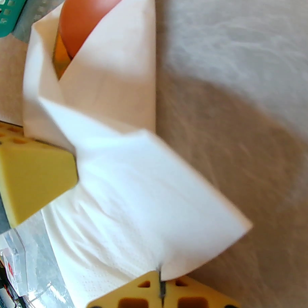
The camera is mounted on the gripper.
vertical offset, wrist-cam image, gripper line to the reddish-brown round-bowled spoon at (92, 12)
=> 105 millimeters up.
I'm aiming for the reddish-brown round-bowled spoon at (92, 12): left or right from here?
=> Left.
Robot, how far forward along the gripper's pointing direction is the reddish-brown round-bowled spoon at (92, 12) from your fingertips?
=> ~35 millimeters.
